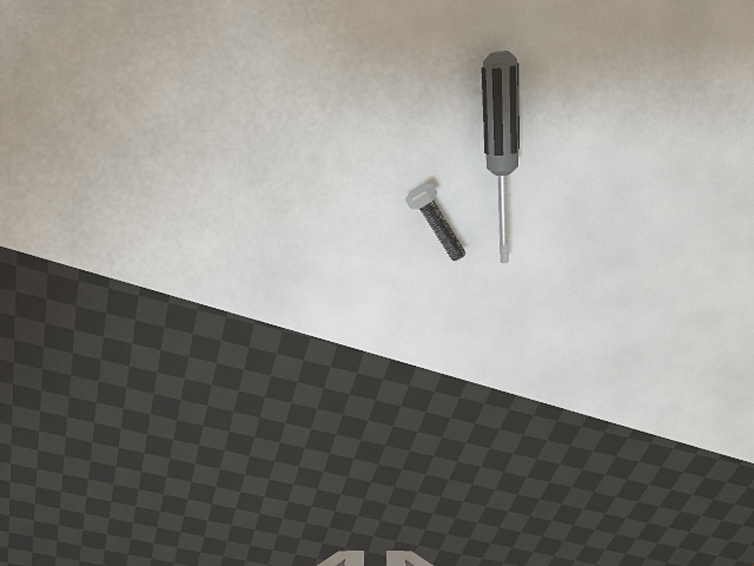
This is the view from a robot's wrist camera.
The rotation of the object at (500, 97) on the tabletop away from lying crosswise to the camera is 83 deg.
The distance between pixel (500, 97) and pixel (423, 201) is 0.053 m.
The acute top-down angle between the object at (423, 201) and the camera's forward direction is 31 deg.
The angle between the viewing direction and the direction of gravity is 27 deg.
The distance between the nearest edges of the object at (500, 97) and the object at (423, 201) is 0.015 m.
